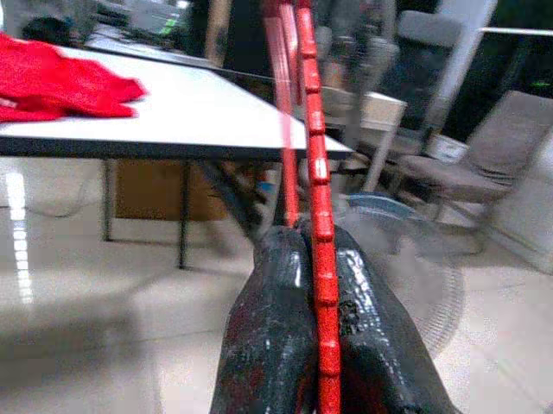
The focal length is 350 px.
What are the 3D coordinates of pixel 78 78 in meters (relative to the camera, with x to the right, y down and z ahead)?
(-0.285, -0.182, 0.501)

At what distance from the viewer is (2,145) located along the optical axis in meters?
0.362

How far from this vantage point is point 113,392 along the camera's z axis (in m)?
0.831

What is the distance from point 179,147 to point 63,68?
0.229 m

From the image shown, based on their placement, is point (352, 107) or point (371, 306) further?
point (352, 107)

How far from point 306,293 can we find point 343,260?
11 mm

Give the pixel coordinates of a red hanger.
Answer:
[319,169]

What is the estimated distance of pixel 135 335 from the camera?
3.226ft

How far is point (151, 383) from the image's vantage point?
0.870m

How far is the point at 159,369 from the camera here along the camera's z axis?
0.907m

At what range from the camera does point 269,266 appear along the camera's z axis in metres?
0.068

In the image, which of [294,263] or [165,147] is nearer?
[294,263]

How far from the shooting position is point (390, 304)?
0.064m

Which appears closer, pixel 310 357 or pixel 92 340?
pixel 310 357

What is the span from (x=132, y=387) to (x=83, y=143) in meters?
0.705

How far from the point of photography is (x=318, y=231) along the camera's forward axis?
0.065 metres

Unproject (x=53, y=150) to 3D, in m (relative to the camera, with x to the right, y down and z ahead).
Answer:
(-0.246, -0.059, 0.383)
